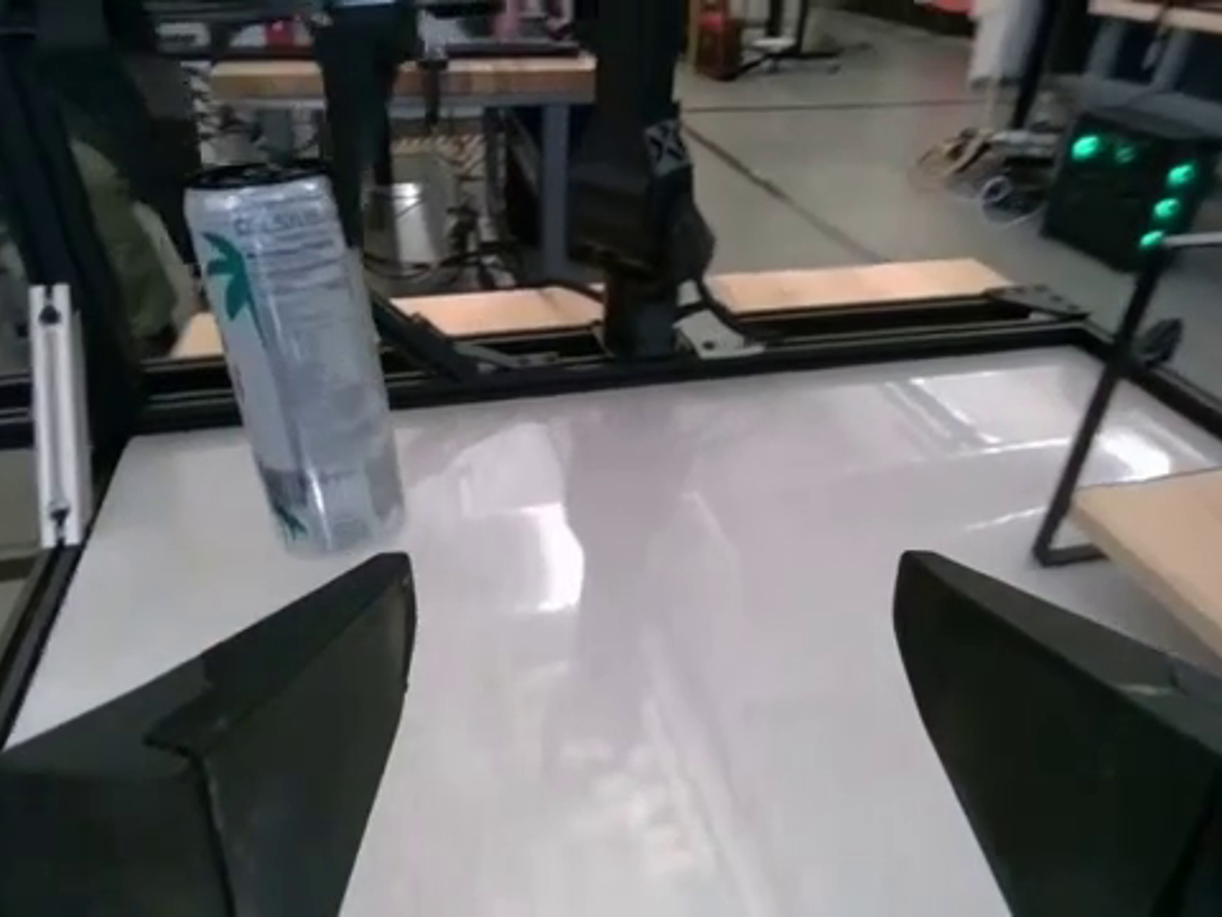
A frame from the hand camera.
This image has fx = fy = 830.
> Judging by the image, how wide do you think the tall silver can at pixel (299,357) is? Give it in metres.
0.059m.
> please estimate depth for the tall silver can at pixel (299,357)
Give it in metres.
0.324m.
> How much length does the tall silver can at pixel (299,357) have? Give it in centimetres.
16.3cm.
